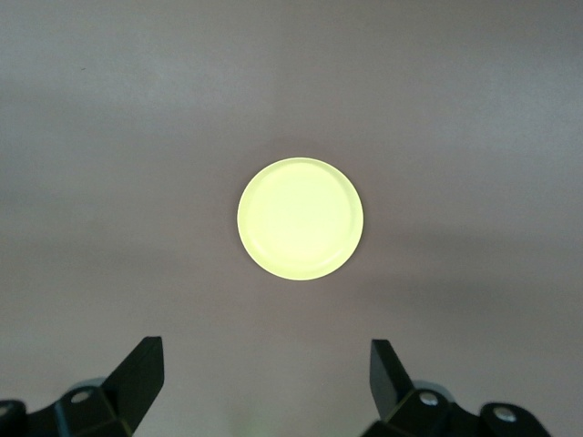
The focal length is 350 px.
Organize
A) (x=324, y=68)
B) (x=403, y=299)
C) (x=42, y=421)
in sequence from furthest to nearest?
(x=403, y=299), (x=324, y=68), (x=42, y=421)

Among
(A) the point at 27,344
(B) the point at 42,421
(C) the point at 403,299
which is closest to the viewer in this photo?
(B) the point at 42,421

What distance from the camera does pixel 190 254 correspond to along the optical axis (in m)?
0.564

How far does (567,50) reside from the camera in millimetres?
476

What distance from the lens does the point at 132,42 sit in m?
0.505

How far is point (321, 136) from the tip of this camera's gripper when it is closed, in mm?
401

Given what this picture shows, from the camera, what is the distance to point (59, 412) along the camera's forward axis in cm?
10.0

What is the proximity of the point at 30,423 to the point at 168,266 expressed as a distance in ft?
1.595

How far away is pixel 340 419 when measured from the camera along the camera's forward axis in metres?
0.609

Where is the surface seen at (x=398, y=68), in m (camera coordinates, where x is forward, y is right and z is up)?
(0.493, 0.147, 0.213)

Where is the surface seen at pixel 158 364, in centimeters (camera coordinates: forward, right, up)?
(14.4, -5.6, -6.0)

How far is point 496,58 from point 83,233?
0.672m

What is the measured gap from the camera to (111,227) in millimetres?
562

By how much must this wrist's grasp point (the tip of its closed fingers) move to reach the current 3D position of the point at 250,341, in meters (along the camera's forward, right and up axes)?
(0.425, -0.061, -0.145)

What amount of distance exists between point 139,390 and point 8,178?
0.596 m

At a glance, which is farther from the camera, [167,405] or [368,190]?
[167,405]

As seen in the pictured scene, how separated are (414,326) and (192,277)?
14.51 inches

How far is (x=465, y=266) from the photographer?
54.4cm

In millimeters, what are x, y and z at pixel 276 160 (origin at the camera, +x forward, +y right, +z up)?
(529, -26, 89)

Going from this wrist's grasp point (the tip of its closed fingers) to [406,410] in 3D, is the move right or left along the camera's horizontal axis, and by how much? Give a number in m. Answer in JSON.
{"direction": "right", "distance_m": 0.043}

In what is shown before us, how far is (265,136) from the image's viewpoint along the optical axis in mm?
521

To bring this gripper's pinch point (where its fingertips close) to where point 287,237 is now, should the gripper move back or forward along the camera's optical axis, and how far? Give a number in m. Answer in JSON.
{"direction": "forward", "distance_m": 0.379}

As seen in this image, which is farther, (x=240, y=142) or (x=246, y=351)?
(x=246, y=351)

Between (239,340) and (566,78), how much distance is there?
24.53 inches

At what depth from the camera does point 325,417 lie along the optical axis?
610 millimetres

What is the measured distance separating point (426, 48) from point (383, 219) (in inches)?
9.77
